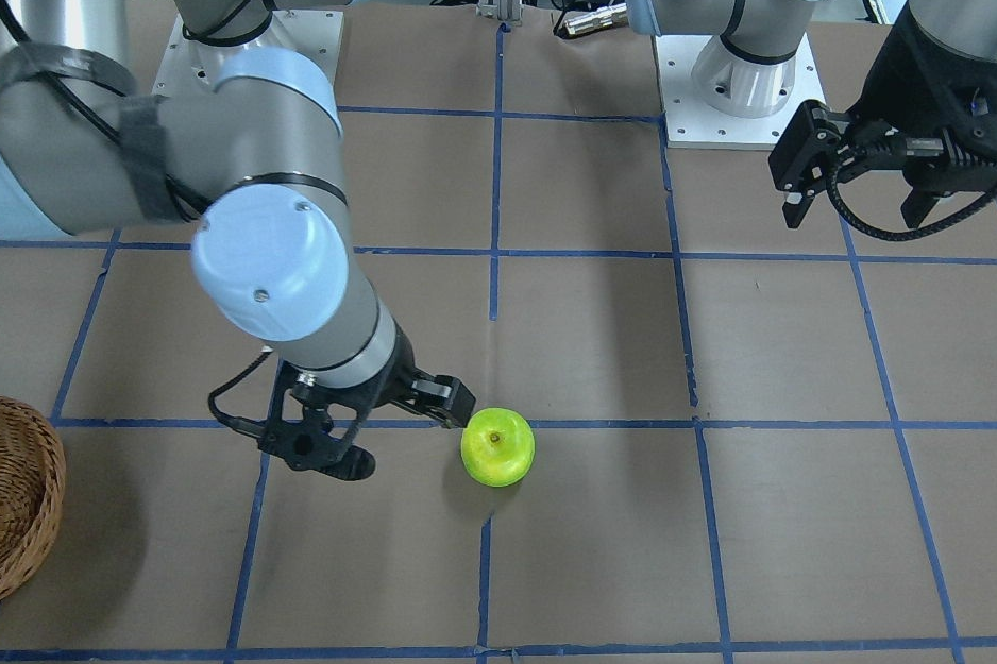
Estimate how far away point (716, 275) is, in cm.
97.2
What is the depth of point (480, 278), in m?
0.950
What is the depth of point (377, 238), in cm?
97.7
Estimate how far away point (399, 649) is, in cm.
73.1
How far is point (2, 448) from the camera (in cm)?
79.4
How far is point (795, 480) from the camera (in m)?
0.836
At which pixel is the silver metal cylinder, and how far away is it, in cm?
(602, 17), 117.9 cm
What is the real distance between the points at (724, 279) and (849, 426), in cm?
23.7
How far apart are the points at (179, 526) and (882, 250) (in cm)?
92.1
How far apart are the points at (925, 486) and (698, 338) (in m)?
0.302
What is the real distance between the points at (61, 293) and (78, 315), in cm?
3.8
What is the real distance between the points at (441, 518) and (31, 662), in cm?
40.8
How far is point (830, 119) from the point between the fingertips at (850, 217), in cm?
11.6
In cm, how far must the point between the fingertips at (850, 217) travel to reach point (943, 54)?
17.3
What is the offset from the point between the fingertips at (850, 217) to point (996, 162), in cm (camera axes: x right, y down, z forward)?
0.1, -0.4, -18.0
